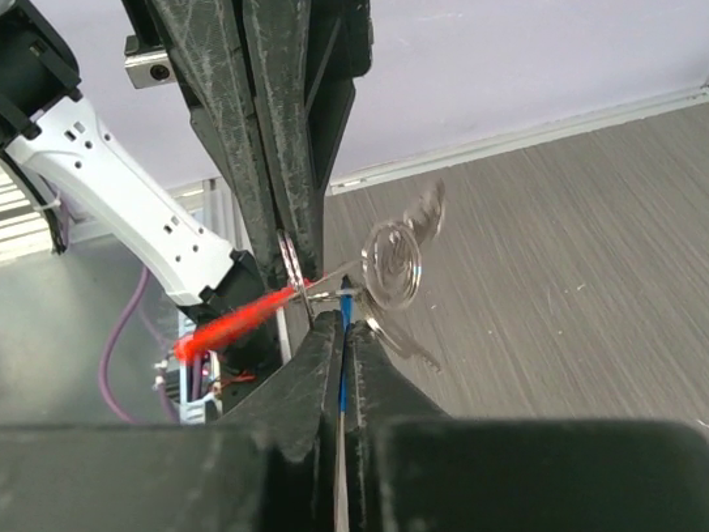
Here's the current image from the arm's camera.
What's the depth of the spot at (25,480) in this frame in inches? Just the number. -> 1.3
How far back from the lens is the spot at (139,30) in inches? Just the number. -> 6.7
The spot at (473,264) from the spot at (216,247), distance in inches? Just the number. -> 12.3
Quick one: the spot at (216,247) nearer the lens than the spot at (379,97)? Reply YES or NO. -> YES
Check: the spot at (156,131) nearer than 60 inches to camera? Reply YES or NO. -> YES
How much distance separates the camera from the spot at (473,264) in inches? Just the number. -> 26.5
